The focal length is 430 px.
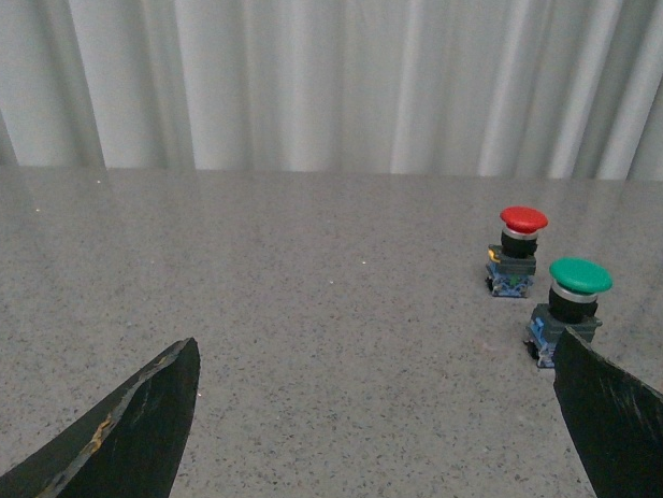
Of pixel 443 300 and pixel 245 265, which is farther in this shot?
pixel 245 265

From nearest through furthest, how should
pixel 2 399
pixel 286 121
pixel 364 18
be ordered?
pixel 2 399
pixel 364 18
pixel 286 121

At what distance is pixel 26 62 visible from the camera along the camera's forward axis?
24.83 inches

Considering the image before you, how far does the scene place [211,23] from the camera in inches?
23.76

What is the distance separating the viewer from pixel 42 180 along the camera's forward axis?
0.64m

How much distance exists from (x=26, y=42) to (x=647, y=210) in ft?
2.96

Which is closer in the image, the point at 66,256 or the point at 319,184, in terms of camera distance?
the point at 66,256

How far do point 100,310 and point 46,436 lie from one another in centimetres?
12.6

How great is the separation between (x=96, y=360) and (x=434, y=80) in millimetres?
564

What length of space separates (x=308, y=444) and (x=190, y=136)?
55.8 cm

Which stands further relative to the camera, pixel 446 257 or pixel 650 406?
pixel 446 257

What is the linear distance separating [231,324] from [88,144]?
1.776ft

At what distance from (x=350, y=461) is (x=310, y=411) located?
43 mm

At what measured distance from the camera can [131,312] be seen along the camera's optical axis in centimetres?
35.8

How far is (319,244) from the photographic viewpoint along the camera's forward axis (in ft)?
1.53

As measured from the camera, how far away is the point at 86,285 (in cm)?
39.2

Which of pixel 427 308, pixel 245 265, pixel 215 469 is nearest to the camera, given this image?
pixel 215 469

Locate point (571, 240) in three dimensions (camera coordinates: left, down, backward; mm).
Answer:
(-275, -10, -490)

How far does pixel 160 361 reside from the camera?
0.09 m

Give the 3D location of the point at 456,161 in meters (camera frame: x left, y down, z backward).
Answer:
(-0.201, -0.140, -0.696)

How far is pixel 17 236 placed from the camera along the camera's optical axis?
0.48m

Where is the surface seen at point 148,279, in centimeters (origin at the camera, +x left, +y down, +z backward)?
(17.3, 2.9, -40.4)

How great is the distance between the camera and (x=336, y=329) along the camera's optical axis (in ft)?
1.12
